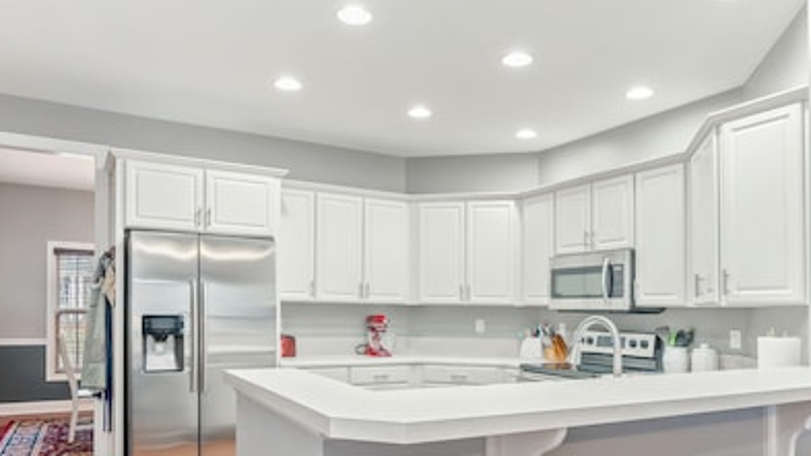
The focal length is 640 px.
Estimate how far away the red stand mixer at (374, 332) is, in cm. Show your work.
Edge pixels: (374, 313), (374, 357)
Actual span ≈ 38.0 cm
Apparent span = 357 − 313 = 44 px
Distance from the camera = focal length × actual span / apparent span = 640 × 38.0 / 44 = 552.7 cm
